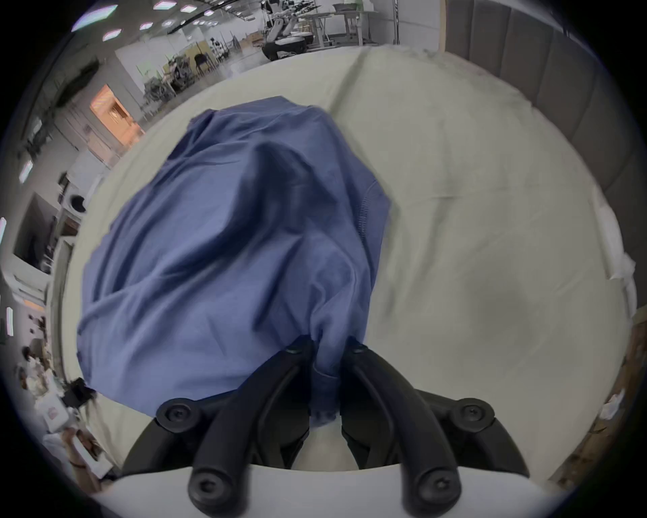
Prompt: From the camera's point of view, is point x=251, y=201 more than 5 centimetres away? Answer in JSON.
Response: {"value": true}

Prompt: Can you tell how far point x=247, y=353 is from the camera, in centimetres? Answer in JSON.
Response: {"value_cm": 10.2}

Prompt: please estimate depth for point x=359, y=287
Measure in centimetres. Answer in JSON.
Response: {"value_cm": 10.5}

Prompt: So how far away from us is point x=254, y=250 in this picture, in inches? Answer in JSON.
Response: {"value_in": 4.8}

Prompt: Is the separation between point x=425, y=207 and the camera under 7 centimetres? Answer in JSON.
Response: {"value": false}

